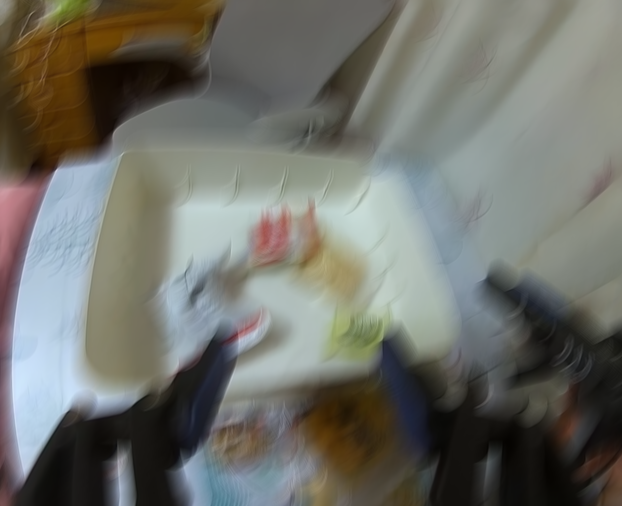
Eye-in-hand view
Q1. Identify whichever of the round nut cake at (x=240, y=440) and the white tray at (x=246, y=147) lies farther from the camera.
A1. The white tray

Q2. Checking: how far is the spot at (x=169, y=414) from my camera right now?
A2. 66 millimetres

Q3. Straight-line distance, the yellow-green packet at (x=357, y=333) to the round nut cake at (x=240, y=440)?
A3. 155 millimetres

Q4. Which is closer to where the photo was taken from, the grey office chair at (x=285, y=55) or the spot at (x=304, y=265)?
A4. The spot at (x=304, y=265)

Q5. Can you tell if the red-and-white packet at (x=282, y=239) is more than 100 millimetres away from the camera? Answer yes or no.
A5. Yes

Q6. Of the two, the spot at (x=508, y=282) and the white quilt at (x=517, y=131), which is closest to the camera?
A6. The spot at (x=508, y=282)

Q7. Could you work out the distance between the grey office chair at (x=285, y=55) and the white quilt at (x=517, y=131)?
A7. 541 millimetres

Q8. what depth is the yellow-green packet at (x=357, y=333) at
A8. 287 millimetres

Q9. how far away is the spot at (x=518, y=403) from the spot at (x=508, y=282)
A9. 321 millimetres

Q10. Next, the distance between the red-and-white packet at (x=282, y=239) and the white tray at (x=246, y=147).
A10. 106 millimetres

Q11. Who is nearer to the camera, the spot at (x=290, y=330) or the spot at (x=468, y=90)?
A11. The spot at (x=290, y=330)

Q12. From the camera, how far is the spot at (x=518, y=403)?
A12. 315 millimetres

